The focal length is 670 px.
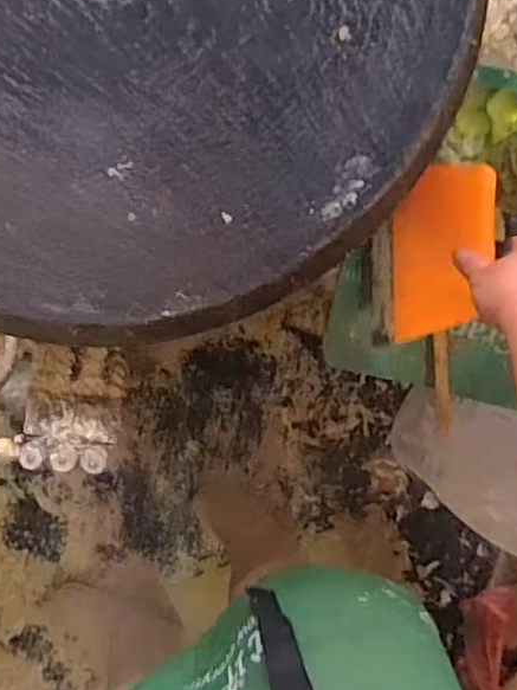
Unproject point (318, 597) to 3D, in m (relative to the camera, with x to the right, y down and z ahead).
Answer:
(0.060, 0.278, 0.763)

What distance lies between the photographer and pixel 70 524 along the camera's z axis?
1.289 metres

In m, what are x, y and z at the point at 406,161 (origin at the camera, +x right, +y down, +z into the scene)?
(0.115, -0.150, 0.583)

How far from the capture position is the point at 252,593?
741 mm

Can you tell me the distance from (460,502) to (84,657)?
2.529ft

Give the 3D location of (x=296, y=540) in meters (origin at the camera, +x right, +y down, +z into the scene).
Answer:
(0.060, 0.368, 1.295)

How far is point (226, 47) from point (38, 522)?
3.390ft

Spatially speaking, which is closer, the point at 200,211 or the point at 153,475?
the point at 200,211

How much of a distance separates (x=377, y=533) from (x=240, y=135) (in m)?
0.973

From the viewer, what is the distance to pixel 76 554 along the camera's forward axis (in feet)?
4.217

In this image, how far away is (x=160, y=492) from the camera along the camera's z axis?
4.285 feet

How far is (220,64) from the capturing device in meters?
0.561

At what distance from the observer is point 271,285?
1.882 ft

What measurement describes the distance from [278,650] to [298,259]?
34.7 cm

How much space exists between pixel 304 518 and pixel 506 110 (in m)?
0.810

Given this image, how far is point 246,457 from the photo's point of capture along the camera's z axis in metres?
1.326

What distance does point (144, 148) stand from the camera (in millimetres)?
553

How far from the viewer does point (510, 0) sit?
815 mm

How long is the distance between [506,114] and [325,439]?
0.699 meters
